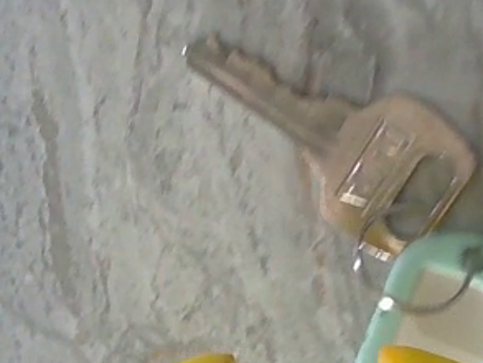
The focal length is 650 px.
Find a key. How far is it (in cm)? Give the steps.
Location: (361, 152)
Edges: (208, 36), (444, 214)
Apparent span = √((444 − 208)² + (214 − 36)²) = 296 px
True span ≈ 5.0 cm
Distance = focal length × true span ÷ apparent span = 650 × 5.0 ÷ 296 = 11.0 cm
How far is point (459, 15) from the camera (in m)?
0.097
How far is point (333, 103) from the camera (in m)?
0.106
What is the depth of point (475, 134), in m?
0.098
